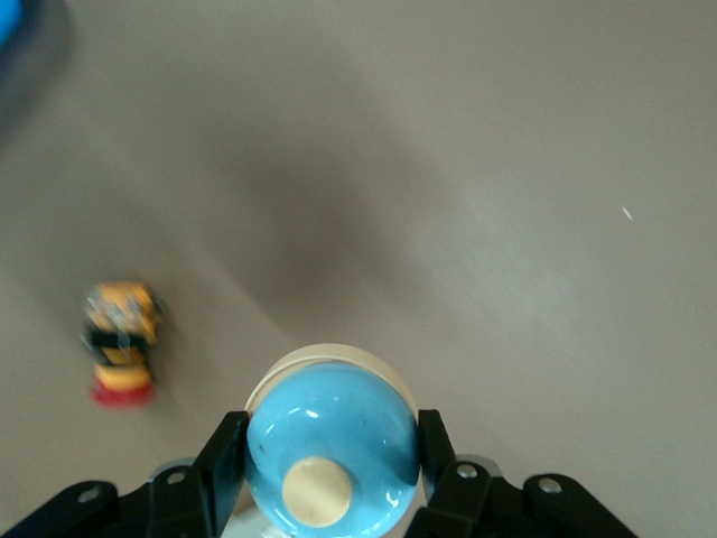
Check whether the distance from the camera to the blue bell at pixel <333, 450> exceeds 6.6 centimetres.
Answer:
yes
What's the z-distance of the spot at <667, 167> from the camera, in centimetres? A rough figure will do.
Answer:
Looks like 25 centimetres.
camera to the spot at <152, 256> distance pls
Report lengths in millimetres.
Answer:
Close to 295 millimetres.
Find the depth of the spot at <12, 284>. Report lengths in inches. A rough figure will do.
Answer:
Roughly 12 inches.
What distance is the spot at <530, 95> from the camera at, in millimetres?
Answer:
Estimated at 254 millimetres.
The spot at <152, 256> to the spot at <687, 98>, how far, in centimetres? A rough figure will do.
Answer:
Just about 34 centimetres.
